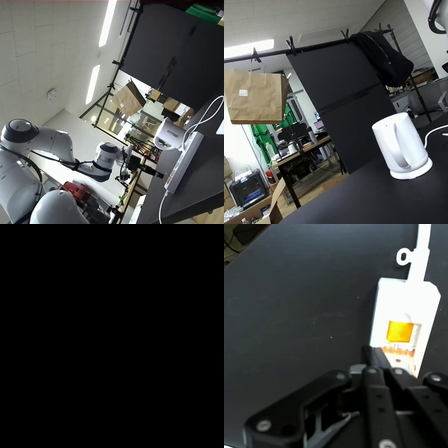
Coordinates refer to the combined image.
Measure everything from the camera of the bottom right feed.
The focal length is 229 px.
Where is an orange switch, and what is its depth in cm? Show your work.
Location: (400, 331)
Opposite edges: (387, 331), (411, 333)
Size in pixels = sqrt((411 - 387)^2 + (333 - 331)^2) = 24 px
Physical size: about 2.1 cm
Distance from the camera = focal length * physical size / size in pixels = 229 * 2.1 / 24 = 20.0 cm
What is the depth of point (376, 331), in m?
0.208
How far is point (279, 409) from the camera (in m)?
0.094
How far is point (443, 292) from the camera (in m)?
0.220
